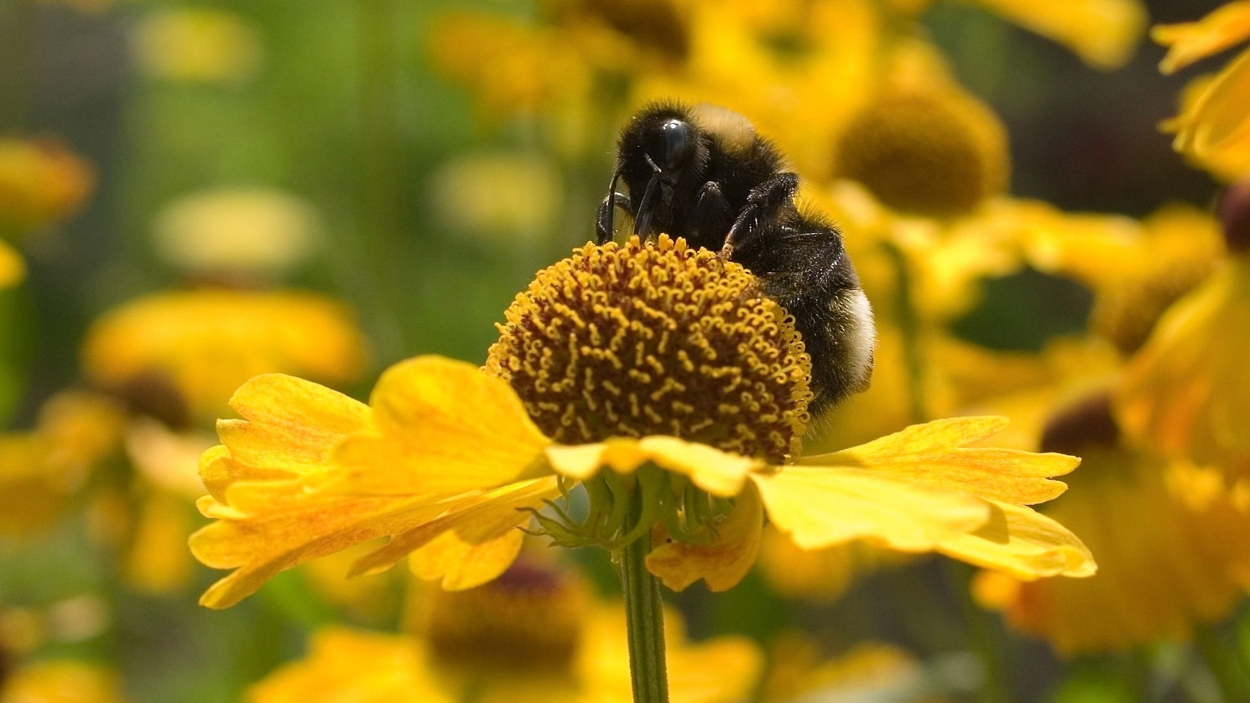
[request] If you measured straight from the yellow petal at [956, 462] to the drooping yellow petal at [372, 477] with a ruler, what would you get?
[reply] Measured point to point, the yellow petal at [956, 462] and the drooping yellow petal at [372, 477] are 29 mm apart.
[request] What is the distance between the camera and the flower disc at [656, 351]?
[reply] The depth of the flower disc at [656, 351] is 122 mm.
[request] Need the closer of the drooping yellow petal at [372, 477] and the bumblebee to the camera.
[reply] When the drooping yellow petal at [372, 477] and the bumblebee are compared by distance to the camera, the closer is the drooping yellow petal.
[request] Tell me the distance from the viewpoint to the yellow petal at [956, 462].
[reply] Looking through the camera, the yellow petal at [956, 462] is about 114 mm away.
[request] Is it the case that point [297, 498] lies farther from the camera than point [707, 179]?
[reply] no
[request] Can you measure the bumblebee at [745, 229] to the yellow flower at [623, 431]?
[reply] The vector from the bumblebee at [745, 229] to the yellow flower at [623, 431] has a length of 17 mm.
